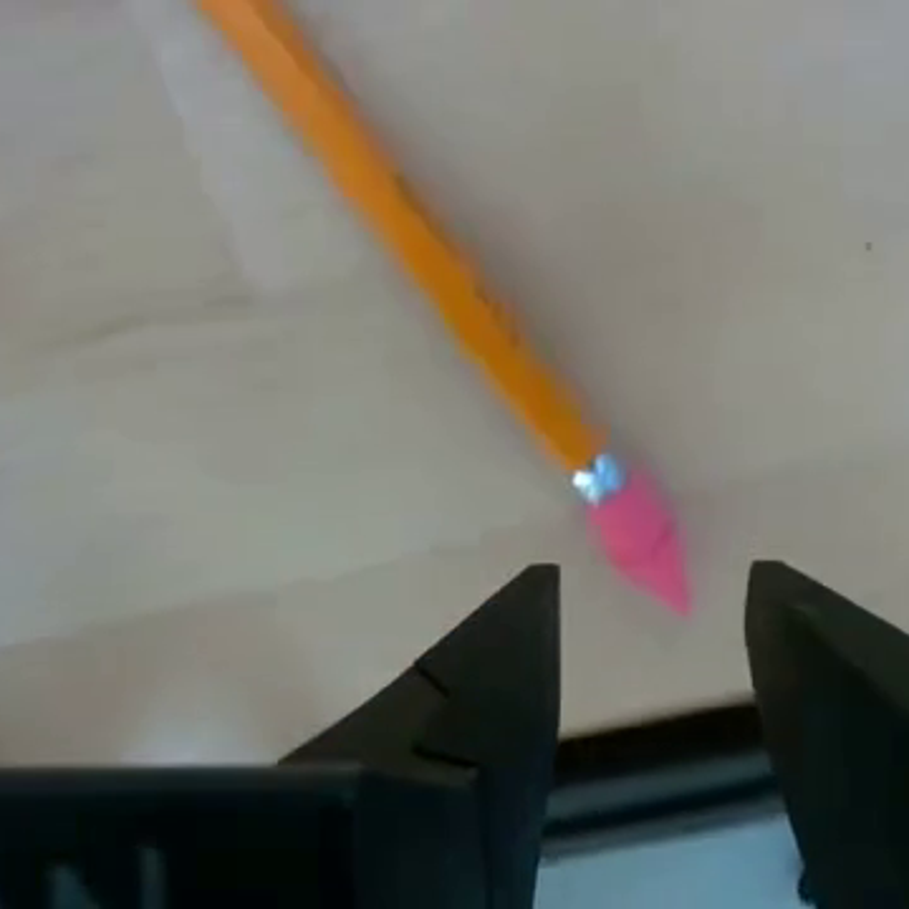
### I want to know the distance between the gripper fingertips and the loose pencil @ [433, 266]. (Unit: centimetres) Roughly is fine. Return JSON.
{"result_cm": 6}

